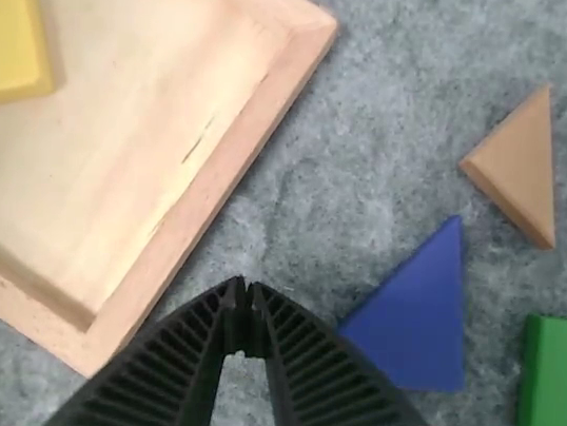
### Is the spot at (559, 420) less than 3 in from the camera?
no

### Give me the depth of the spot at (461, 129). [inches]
5.8 in

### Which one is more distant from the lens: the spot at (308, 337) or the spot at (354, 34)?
the spot at (354, 34)

